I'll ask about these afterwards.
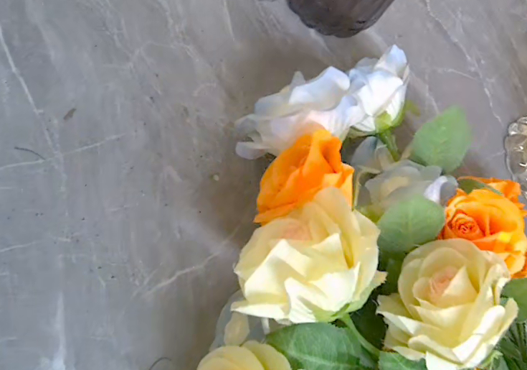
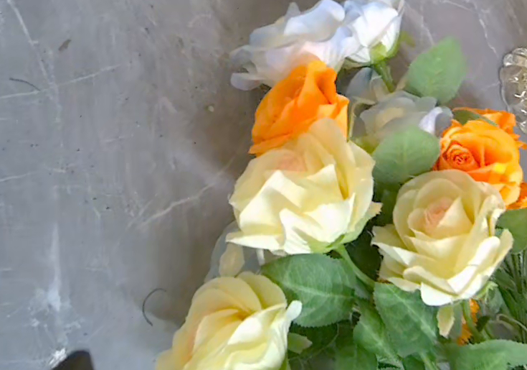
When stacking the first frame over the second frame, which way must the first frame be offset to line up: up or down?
up
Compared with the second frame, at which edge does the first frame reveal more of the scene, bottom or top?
top
